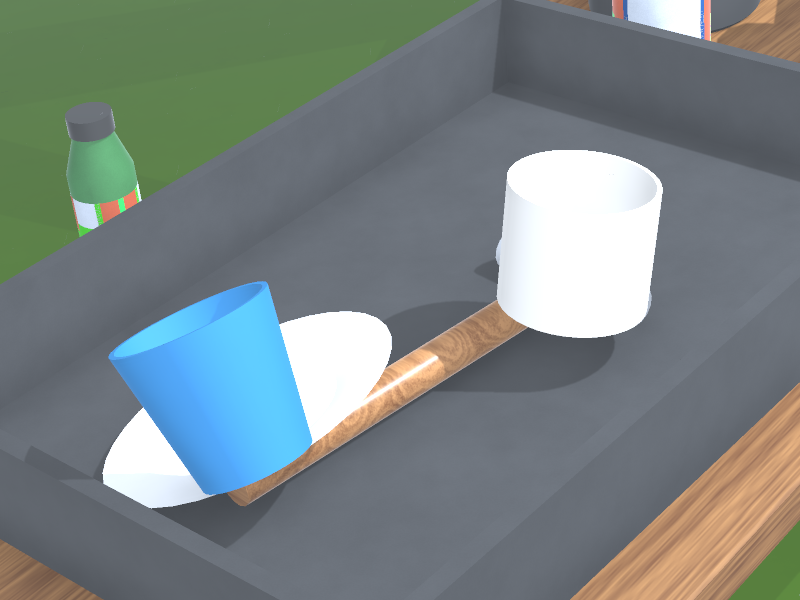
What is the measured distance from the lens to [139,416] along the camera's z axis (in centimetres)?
111.6

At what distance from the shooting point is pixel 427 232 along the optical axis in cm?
127.9

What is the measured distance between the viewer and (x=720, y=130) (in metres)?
1.339

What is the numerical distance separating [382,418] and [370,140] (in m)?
0.316

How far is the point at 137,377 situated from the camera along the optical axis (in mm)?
945

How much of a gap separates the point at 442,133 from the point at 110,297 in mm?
321

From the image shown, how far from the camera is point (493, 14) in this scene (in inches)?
55.82

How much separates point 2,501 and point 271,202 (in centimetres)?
34.3

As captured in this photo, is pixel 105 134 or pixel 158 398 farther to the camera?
pixel 105 134

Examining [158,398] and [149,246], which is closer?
[158,398]

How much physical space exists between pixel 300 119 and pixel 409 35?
1787 mm

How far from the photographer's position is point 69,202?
8.802 feet

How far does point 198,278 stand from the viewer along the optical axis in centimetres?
125.4

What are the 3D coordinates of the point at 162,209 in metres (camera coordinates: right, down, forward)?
(-0.154, -0.059, 1.208)

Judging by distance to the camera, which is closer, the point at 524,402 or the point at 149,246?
the point at 524,402

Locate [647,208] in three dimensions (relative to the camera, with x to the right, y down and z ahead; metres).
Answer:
(0.141, -0.052, 1.066)

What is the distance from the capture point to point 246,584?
0.887m
